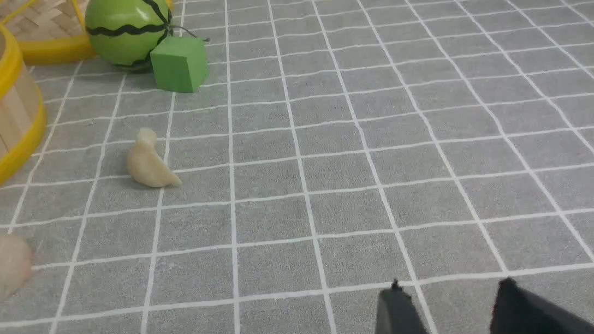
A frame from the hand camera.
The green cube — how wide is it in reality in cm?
4.8 centimetres
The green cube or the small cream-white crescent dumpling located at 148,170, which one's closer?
The small cream-white crescent dumpling
